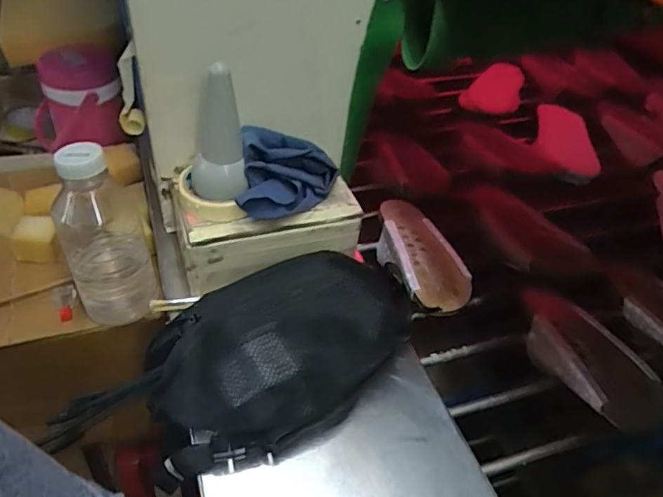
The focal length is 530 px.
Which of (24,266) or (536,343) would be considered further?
(24,266)

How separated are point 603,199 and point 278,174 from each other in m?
0.58

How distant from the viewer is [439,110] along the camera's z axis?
1035mm

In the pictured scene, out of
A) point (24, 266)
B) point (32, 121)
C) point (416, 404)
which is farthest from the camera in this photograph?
point (32, 121)

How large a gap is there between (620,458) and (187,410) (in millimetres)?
607

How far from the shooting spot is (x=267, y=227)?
0.55 metres

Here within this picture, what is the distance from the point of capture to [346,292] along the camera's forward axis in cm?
49.4

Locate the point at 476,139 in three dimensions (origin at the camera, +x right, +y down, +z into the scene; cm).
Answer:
(26.2, -19.9, 97.9)

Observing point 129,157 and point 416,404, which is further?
point 129,157

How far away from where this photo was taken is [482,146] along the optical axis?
3.175ft

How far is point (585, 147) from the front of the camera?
0.99 m

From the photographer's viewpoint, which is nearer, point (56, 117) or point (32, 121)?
point (56, 117)

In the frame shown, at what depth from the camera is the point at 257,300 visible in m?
0.48

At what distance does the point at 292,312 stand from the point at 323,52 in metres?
0.32

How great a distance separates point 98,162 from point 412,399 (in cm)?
38.3

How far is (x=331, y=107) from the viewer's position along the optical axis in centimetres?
72.6

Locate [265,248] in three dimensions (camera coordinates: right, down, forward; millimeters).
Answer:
(-71, 0, 555)

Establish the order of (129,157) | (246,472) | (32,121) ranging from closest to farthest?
(246,472) < (129,157) < (32,121)

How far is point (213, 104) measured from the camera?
0.54 m

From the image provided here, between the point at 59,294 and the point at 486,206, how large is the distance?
0.58m

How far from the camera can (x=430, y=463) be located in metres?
0.47

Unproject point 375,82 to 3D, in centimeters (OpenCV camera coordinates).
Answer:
(5.1, -19.6, 62.3)

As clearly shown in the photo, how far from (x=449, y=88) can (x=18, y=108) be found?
0.87 metres
